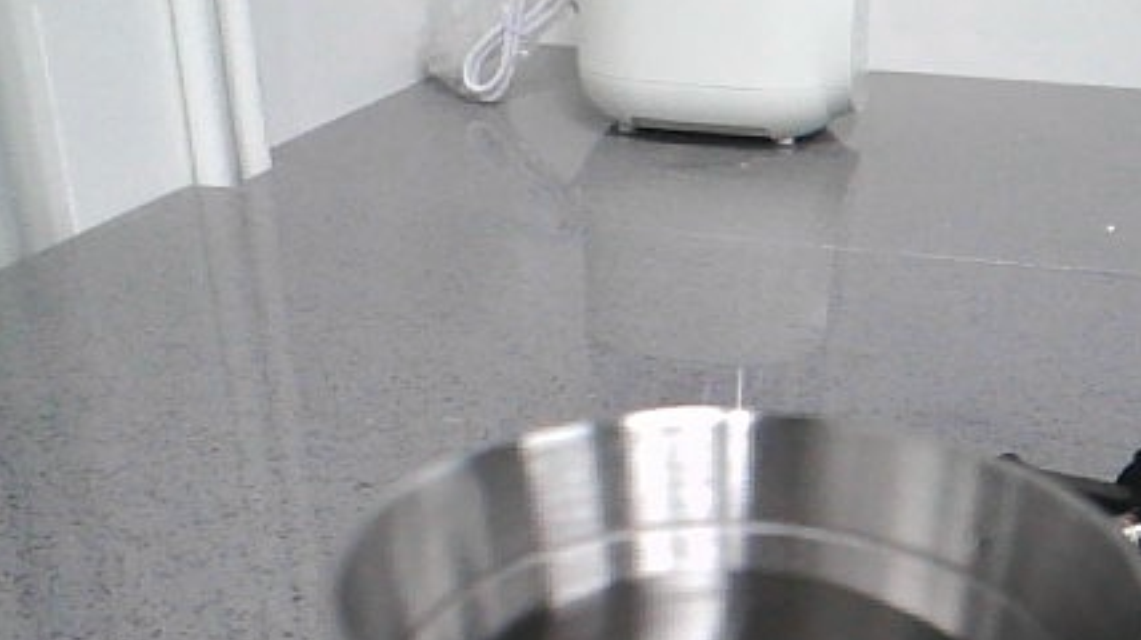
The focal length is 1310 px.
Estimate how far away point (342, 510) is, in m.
0.448
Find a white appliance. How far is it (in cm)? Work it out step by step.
Location: (710, 28)
Endpoints: (579, 34), (865, 34)
Span in the image = 865 − 579 = 286 px
Physical span ≈ 20.4 cm
Depth = focal length × physical span / span in the image = 1310 × 20.4 / 286 = 93.4 cm
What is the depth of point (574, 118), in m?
1.007
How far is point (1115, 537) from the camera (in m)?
0.079
